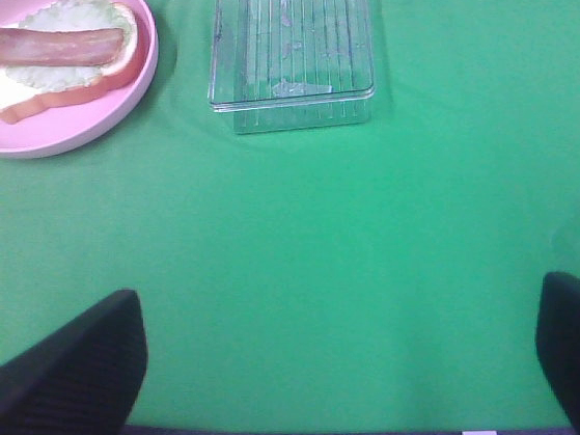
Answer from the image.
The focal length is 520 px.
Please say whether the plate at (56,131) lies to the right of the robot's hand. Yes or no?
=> no
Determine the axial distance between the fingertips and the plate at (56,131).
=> 34.7 centimeters
